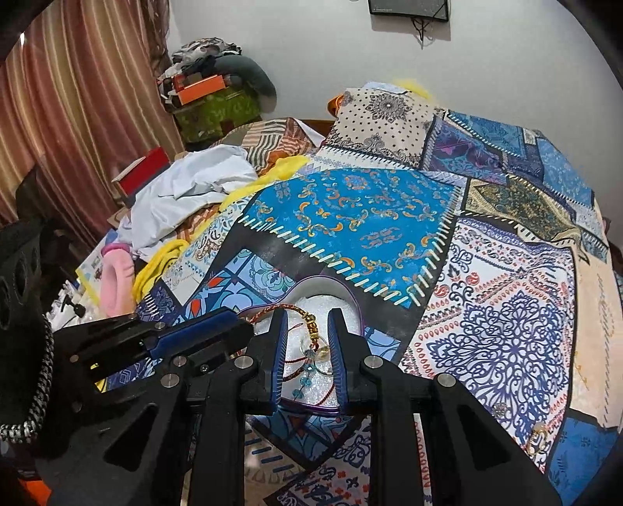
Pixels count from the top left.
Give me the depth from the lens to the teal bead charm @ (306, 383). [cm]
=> 14.0cm
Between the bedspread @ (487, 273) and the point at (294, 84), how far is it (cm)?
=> 157.2cm
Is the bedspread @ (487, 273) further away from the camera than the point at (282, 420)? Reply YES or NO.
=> YES
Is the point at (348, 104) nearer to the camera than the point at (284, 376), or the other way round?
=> the point at (284, 376)
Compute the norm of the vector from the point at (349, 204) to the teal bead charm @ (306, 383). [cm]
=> 19.8cm
